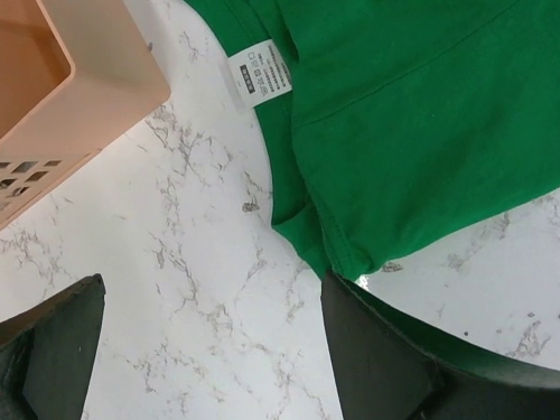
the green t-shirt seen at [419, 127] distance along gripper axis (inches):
4
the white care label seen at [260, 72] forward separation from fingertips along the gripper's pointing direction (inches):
6
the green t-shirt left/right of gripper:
right
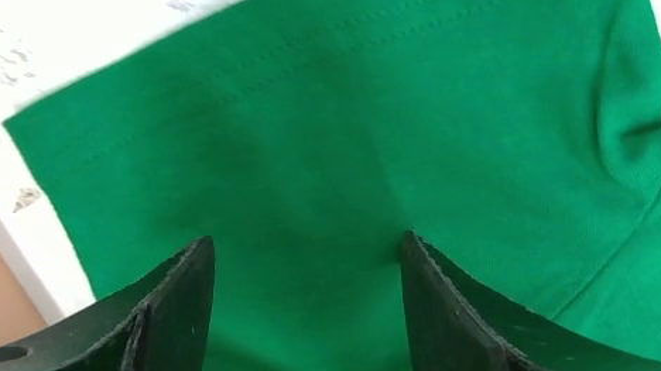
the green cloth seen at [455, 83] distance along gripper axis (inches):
1
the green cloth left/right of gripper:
right
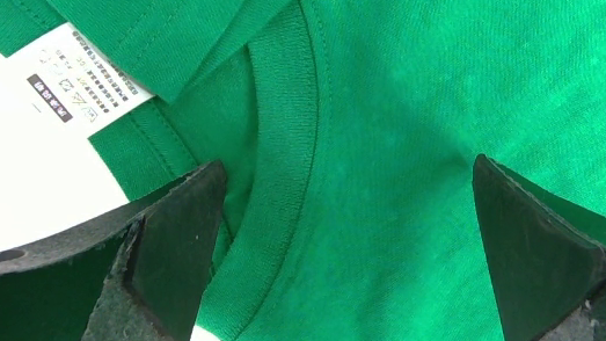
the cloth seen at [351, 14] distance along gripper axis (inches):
1
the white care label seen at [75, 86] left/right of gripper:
left
